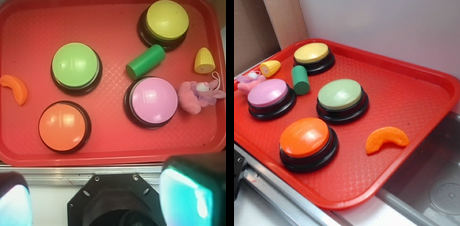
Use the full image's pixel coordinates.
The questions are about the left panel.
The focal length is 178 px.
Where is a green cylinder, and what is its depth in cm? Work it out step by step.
Location: (144, 62)
Endpoints: (128, 74), (162, 49)
Size in pixels = √((162 − 128)² + (74 − 49)²) = 42 px
Physical size ≈ 6.8 cm
Distance from the camera = focal length × physical size ÷ size in pixels = 178 × 6.8 ÷ 42 = 28.8 cm
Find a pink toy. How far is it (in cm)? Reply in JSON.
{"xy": [195, 94], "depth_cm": 27.9}
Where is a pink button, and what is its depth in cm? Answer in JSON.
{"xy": [152, 101], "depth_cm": 27.0}
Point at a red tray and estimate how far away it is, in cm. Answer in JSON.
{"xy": [5, 144], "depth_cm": 29.8}
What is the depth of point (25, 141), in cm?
29.8
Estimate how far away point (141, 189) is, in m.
0.270
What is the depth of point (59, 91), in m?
0.305
